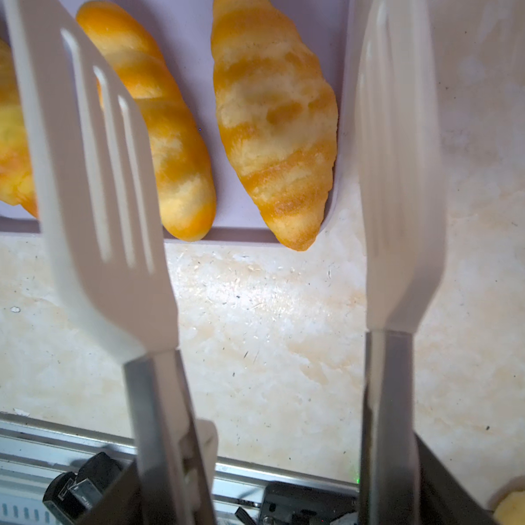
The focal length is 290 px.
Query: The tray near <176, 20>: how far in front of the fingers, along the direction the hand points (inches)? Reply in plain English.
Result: The gripper's remaining advance to be level with the tray near <176, 20> is 6.3in.
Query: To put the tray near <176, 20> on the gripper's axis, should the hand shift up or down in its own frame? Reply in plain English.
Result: To aim directly at the tray near <176, 20>, the end effector must shift, in its own frame, up.
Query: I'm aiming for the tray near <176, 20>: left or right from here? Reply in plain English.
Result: From the hand's current position, the tray near <176, 20> is to the left.
